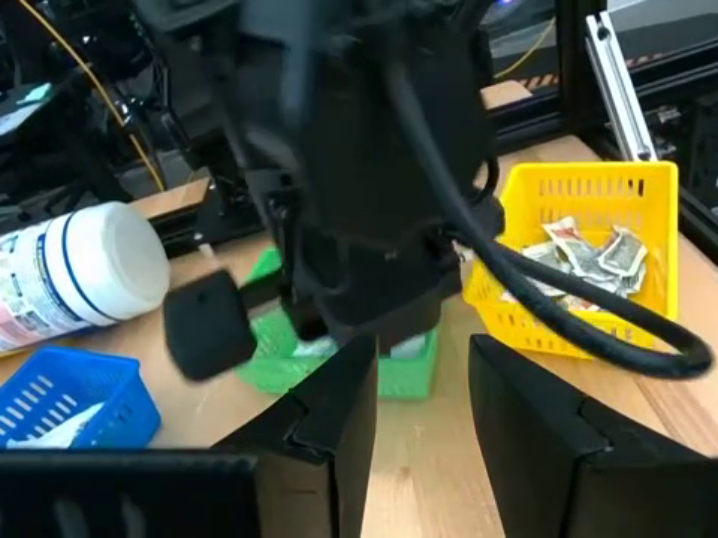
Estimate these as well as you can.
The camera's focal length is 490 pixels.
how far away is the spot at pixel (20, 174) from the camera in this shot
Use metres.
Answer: Roughly 3.199 m from the viewpoint.
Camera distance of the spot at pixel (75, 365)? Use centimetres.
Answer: About 35.9 cm.
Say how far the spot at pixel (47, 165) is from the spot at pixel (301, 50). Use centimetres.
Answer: Just about 358.4 cm.
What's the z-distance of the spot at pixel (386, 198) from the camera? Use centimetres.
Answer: Close to 14.5 cm.
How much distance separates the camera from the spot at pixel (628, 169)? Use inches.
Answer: I'd say 13.1 in.
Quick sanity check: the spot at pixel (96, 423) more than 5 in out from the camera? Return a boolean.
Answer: true
